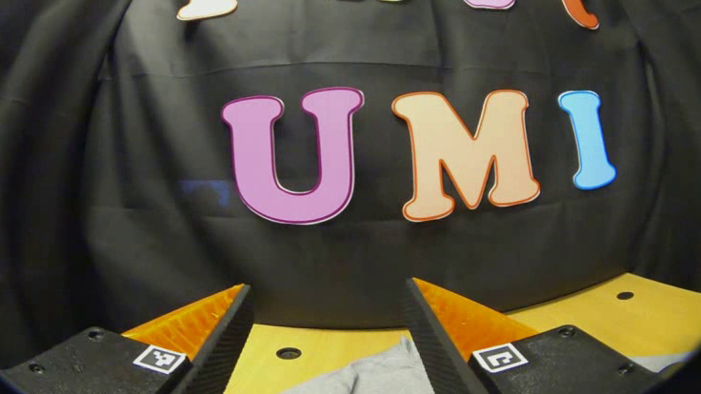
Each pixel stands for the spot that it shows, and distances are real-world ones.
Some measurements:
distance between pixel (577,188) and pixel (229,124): 33.2 inches
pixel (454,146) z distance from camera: 24.0 inches
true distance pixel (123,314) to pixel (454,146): 37.9 inches
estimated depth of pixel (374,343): 23.5 inches
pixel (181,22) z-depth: 22.7 inches
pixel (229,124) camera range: 23.7 inches
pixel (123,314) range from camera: 23.6 inches
